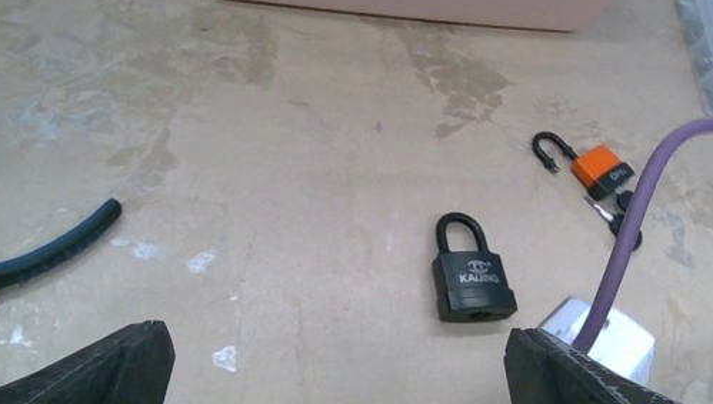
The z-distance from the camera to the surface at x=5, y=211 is sixteen inches.
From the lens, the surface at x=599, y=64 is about twenty-six inches away.
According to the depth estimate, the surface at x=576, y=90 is twenty-five inches from the camera.
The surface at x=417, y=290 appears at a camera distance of eighteen inches.
